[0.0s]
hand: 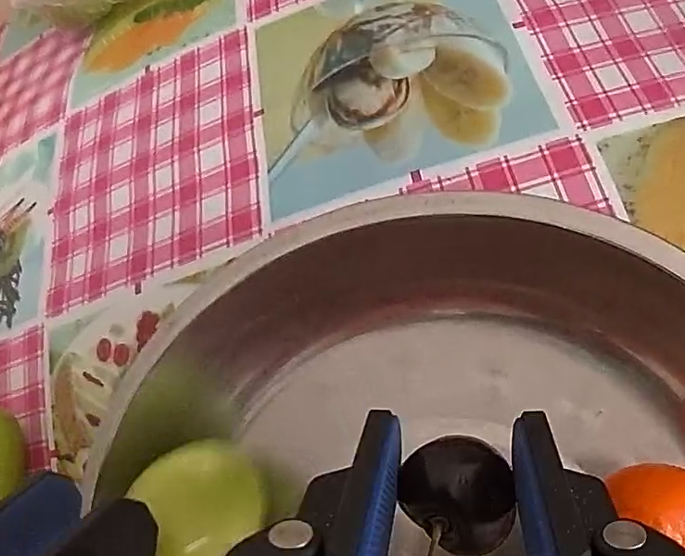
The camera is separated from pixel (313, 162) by 225 millimeters.
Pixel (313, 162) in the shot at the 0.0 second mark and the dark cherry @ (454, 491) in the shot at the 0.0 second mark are 148 millimeters apart.
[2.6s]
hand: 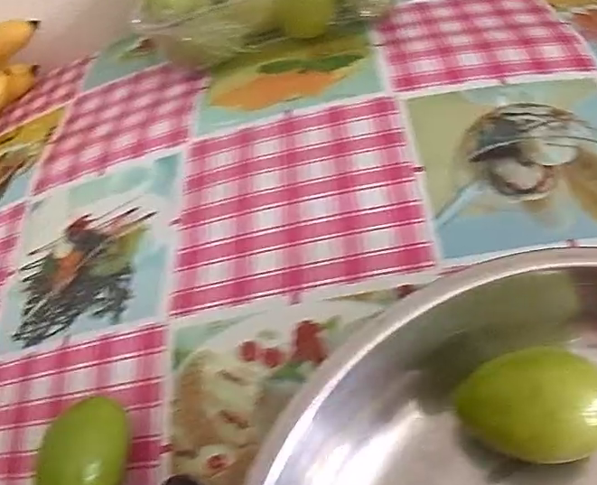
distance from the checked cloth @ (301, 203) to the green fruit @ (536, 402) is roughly 158 millimeters
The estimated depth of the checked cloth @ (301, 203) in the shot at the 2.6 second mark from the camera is 279 millimeters.
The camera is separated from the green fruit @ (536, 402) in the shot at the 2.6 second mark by 156 millimeters.
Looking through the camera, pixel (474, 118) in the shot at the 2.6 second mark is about 286 millimeters away.
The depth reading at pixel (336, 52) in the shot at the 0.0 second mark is 244 millimeters.
